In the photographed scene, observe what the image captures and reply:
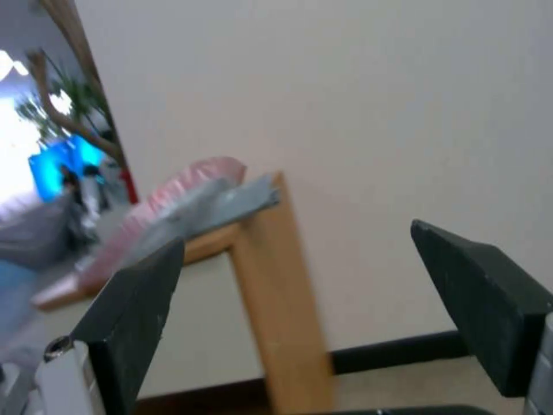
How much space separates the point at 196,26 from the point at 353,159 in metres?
0.442

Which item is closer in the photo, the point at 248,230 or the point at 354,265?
the point at 248,230

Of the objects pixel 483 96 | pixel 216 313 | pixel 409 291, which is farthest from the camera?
pixel 409 291

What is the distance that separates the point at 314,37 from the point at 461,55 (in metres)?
0.301

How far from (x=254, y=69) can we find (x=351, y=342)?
1.954 ft

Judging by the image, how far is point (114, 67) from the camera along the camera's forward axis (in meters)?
0.735

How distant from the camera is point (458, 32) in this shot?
560mm

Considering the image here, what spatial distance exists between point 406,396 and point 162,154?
0.766 meters

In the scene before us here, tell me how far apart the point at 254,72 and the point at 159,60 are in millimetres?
249

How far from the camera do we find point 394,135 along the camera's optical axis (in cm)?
62.8

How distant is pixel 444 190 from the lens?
2.074 feet

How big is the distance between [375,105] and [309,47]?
0.583 ft

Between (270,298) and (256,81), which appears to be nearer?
(270,298)

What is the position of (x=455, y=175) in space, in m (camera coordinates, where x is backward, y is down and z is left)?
(-0.620, -0.054, -0.400)

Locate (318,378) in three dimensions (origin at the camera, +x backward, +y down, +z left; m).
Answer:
(-0.634, 0.291, -0.096)

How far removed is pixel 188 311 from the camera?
0.420 m

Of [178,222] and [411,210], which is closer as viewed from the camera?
[178,222]

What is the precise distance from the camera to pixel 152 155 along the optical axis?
769 mm

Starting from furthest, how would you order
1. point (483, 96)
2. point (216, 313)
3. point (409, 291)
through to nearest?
point (409, 291)
point (483, 96)
point (216, 313)

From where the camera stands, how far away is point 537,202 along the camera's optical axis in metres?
0.598

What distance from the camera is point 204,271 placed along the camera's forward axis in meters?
0.398

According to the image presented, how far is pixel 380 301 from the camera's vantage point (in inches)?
28.63

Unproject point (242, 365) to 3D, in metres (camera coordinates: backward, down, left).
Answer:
(-0.426, 0.180, 0.050)
